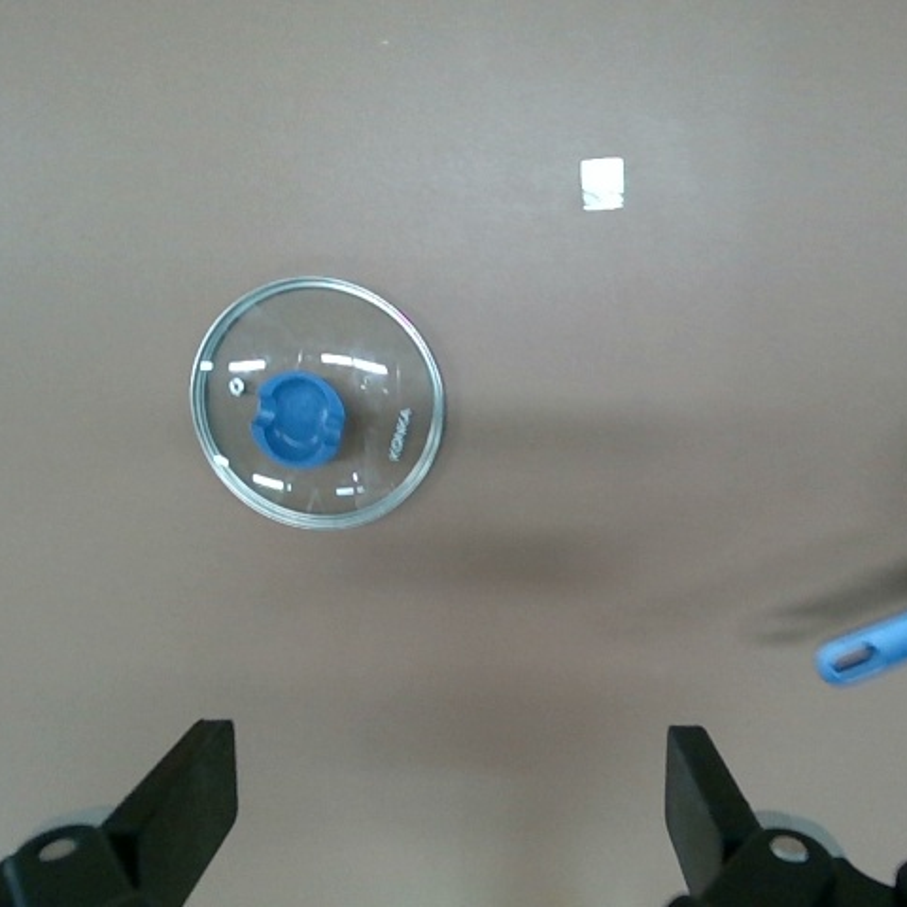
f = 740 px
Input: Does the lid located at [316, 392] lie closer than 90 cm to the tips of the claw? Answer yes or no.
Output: Yes.
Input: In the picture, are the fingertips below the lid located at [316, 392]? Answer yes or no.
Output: Yes.
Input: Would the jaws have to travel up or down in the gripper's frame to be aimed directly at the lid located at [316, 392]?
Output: Up.
